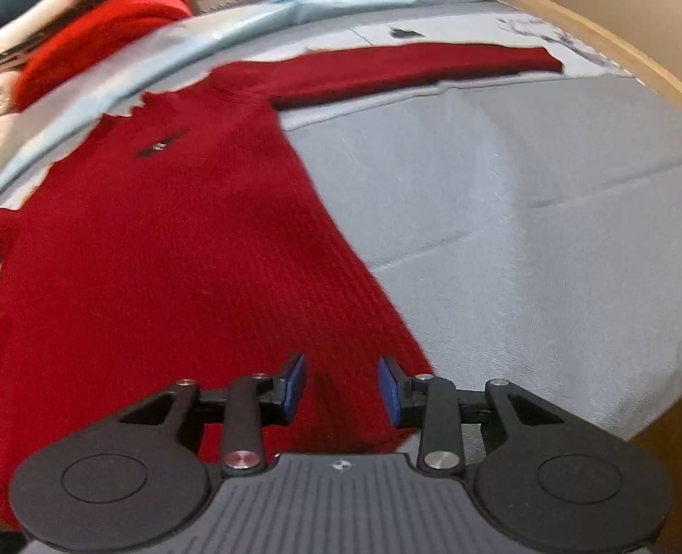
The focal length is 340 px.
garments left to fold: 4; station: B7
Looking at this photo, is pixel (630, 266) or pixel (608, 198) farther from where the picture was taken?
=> Pixel (608, 198).
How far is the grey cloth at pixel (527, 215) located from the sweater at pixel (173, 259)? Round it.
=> 0.28 m.
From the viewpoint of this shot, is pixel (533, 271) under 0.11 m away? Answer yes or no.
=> No.
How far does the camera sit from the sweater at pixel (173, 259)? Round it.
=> 0.25 m.
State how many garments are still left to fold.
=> 4 garments
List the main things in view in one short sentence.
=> A red sweater, a grey cloth, some folded fabrics and a black two-fingered gripper are in view.
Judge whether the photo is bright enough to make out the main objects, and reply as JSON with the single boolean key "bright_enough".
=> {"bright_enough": true}
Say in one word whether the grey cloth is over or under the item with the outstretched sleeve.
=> Under
